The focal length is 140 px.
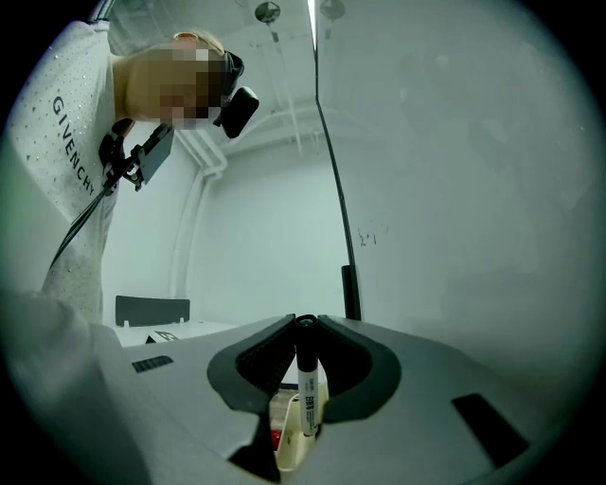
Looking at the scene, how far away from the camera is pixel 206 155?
1688 mm

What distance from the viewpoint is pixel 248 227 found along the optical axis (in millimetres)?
1794

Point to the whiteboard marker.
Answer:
(305, 384)

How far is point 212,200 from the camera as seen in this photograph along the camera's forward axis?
2.031m

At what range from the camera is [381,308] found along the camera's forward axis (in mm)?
123

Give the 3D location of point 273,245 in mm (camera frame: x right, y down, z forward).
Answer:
(-365, 65, 1683)

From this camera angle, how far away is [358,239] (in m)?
0.183

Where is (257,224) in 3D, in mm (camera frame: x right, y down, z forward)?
(-603, -212, 1793)

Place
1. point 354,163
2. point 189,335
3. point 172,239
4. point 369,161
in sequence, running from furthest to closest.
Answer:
point 172,239, point 189,335, point 354,163, point 369,161

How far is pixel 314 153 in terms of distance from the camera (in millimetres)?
2063

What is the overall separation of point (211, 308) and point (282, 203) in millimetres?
1650

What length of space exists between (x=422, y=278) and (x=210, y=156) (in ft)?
8.743

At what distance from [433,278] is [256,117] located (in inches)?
111.19

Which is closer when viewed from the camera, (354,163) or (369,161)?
(369,161)

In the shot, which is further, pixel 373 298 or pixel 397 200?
pixel 373 298

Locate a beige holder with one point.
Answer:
[286,440]

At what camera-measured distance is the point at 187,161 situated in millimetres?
1593

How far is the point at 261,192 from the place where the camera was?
6.358 ft

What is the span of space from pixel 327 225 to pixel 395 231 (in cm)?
160.5
